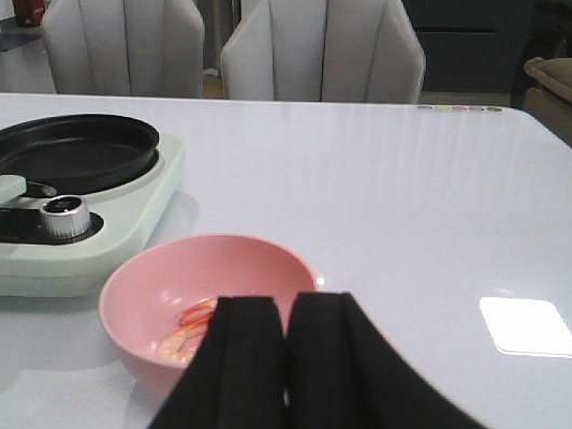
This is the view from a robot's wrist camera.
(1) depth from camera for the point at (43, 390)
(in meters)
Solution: Around 0.333 meters.
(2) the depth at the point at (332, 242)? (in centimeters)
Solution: Somewhere near 49.4 centimeters.
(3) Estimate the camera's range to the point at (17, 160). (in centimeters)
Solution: The depth is 50.3 centimeters.
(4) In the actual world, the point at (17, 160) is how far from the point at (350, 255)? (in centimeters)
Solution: 32.8 centimeters or so.
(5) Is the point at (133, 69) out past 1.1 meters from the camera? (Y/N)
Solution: Y
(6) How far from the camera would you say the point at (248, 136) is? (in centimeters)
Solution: I'd estimate 74.0 centimeters.
